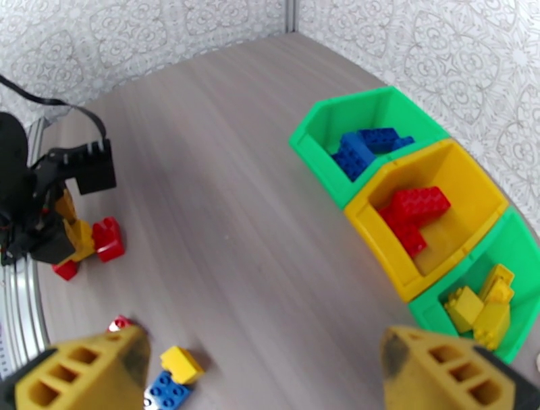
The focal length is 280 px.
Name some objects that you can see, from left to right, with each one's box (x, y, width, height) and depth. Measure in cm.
yellow toy brick: [55, 188, 23, 36], 25.7 cm
red toy brick: [92, 217, 33, 45], 29.0 cm
blue toy brick: [144, 371, 47, 39], 19.8 cm
yellow toy brick: [160, 347, 45, 38], 20.4 cm
green plastic bin: [290, 86, 159, 123], 35.9 cm
blue toy brick: [332, 132, 44, 49], 34.3 cm
yellow plastic bin: [345, 139, 163, 163], 28.1 cm
blue toy brick: [358, 127, 42, 27], 37.1 cm
red toy brick: [391, 187, 60, 40], 27.4 cm
blue toy brick: [392, 136, 22, 15], 34.1 cm
red toy brick: [392, 223, 35, 35], 27.6 cm
yellow toy brick: [444, 286, 40, 47], 21.9 cm

